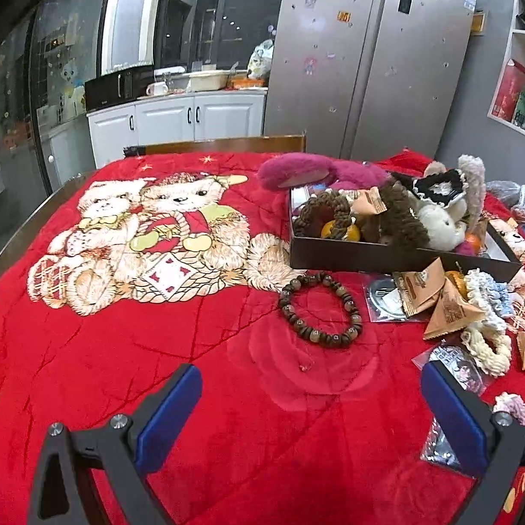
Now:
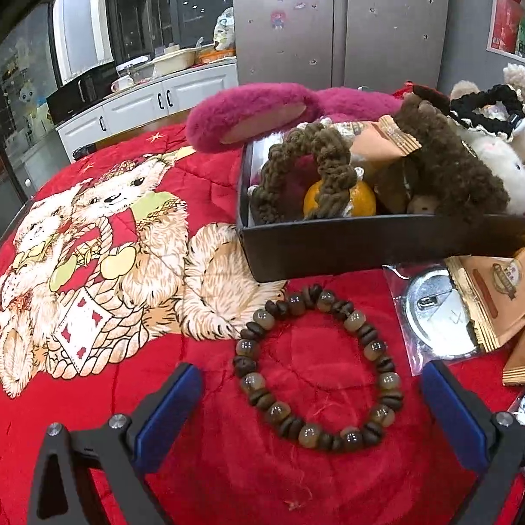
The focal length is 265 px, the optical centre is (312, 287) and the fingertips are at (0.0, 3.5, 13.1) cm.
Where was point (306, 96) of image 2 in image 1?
[330, 166]
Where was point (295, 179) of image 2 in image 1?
[319, 217]
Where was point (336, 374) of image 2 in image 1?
[329, 314]
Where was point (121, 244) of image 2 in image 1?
[198, 232]
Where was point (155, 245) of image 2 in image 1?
[225, 238]
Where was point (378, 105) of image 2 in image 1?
[372, 178]
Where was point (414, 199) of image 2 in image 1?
[383, 237]
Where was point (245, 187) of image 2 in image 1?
[291, 216]
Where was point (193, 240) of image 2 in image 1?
[253, 240]
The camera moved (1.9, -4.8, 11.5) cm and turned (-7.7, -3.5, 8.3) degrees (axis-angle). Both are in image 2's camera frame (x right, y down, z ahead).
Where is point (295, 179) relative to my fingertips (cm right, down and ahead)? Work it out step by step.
Match in image 1: (319, 217)
Lens distortion: small
Without the rotation = (319, 217) rotated by (7.7, 3.5, -8.3) degrees = (323, 176)
Parallax in x = 323 − 295 = 28 px
Pixels from centre = 323 − 312 = 11 px
Depth = (focal length × move right − pixels from centre × move ahead) / parallax = (265 × 1.9 − 11 × 11.5) / 28 = (503.5 − 126.5) / 28 = 377 / 28 = 13.5 cm
Right of the camera ≈ -0.9 cm
Down from the camera ≈ -5.8 cm
Offset = (right, down, depth) − fingertips = (-0.9, -5.8, 13.5) − (0.0, 3.5, 13.1) = (-0.9, -9.3, 0.4) cm
If I closed now, would that point be between the fingertips? no
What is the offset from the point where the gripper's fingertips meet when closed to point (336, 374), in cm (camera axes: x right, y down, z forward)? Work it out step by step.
Match in image 1: (329, 314)
Lens distortion: small
Without the rotation = (329, 314) rotated by (7.7, 3.5, -8.3) degrees = (346, 275)
Parallax in y = 275 − 374 = -99 px
Pixels from centre = 275 − 287 = -12 px
Depth = (focal length × move down − pixels from centre × move ahead) / parallax = (265 × (-4.8) − (-12) × 11.5) / (-99) = (-1272 − (-138)) / (-99) = -1134 / (-99) = 11.5 cm
Right of the camera ≈ 1.1 cm
Down from the camera ≈ 3.9 cm
Offset = (right, down, depth) − fingertips = (1.1, 3.9, 11.5) − (0.0, 3.5, 13.1) = (1.1, 0.4, -1.6) cm
If I closed now, would that point be between the fingertips? yes
